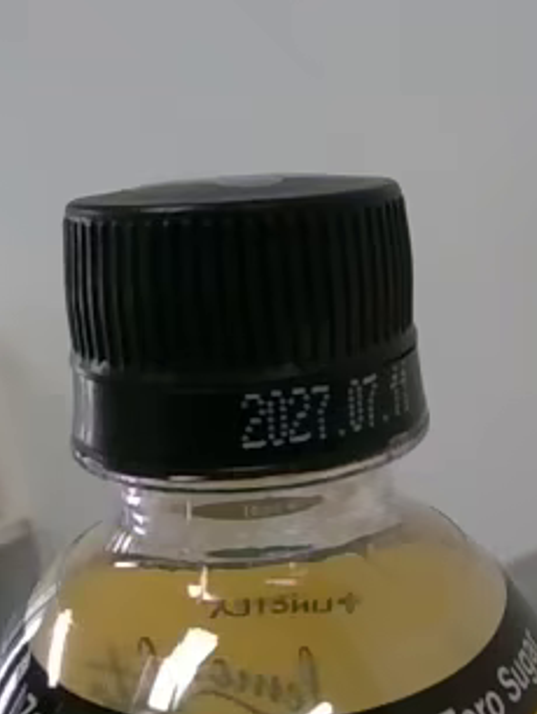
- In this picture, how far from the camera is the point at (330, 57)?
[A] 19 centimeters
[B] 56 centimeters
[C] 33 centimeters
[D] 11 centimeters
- B
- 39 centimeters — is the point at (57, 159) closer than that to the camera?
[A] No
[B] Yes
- A
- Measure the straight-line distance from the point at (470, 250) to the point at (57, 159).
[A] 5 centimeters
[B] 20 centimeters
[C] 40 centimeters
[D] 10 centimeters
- C
